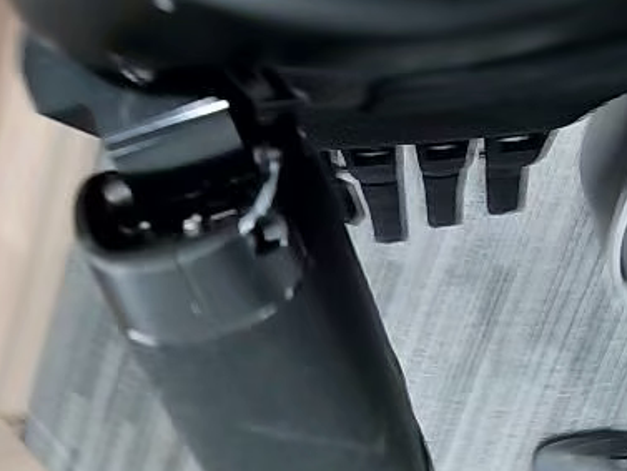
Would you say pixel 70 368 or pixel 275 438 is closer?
pixel 275 438

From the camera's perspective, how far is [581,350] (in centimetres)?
49.1

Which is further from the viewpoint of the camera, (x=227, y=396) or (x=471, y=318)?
(x=471, y=318)

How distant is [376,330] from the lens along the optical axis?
2.70 inches

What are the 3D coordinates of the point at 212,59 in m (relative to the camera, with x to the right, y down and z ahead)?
(-0.010, -0.018, 0.056)

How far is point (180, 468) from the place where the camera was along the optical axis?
2.302 ft

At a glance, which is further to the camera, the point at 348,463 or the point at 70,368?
the point at 70,368

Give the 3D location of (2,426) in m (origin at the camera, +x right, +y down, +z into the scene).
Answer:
(-0.426, 0.267, 0.750)

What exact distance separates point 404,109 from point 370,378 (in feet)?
0.118

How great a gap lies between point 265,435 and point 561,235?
521 millimetres

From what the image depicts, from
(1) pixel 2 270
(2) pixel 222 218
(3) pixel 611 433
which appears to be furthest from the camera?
(1) pixel 2 270

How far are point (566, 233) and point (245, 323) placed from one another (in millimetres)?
527

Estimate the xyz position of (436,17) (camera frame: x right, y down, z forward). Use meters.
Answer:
(0.012, -0.020, 0.048)

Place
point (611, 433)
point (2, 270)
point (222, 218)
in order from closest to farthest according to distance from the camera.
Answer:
point (222, 218) < point (611, 433) < point (2, 270)

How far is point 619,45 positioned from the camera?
0.171 ft

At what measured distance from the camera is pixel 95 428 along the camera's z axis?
2.496 feet

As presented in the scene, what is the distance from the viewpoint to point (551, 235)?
0.515m

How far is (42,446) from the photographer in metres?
0.756

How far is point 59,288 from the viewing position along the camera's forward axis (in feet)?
2.546

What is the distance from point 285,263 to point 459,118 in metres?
0.034

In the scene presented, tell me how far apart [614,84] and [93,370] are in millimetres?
812

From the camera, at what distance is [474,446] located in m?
0.536
